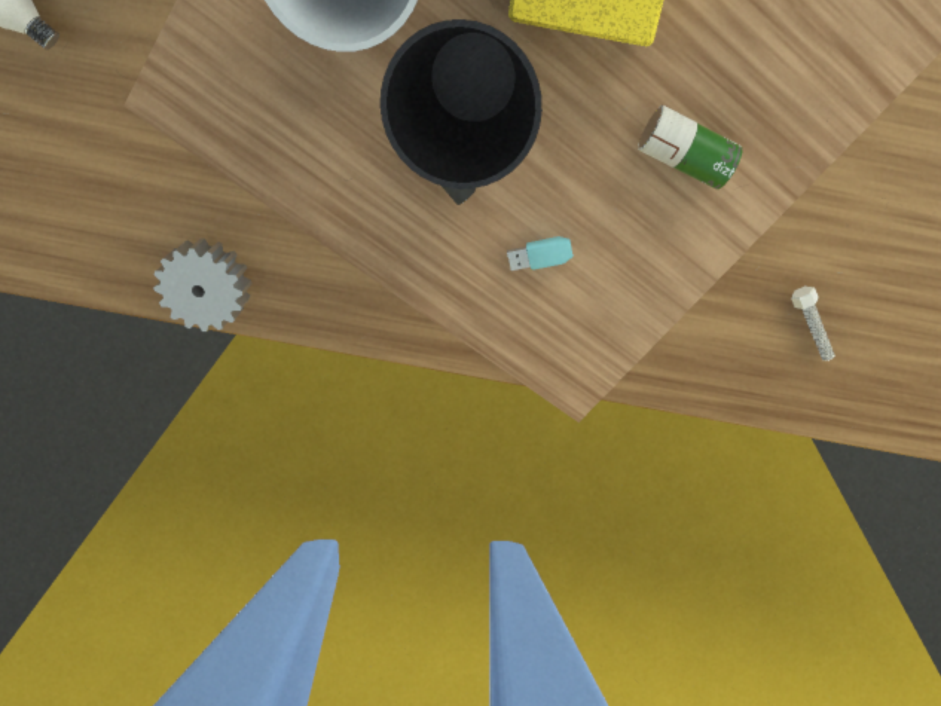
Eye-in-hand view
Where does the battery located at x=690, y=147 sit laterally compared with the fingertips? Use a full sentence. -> Laterally, the battery located at x=690, y=147 lies away from the gripper tips by 12.0 centimeters right.
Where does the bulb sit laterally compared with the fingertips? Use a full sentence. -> Laterally, the bulb lies away from the gripper tips by 23.2 centimeters left.
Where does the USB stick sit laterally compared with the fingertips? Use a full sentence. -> Laterally, the USB stick lies away from the gripper tips by 4.3 centimeters right.
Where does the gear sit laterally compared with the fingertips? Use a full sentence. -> Laterally, the gear lies away from the gripper tips by 16.1 centimeters left.
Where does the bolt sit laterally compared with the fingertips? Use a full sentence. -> Laterally, the bolt lies away from the gripper tips by 21.1 centimeters right.
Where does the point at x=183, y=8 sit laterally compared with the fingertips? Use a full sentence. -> Laterally, the point at x=183, y=8 lies away from the gripper tips by 15.0 centimeters left.
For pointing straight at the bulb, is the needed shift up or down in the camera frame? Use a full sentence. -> In the camera picture, the jaws need to travel toward the bulb by going up.
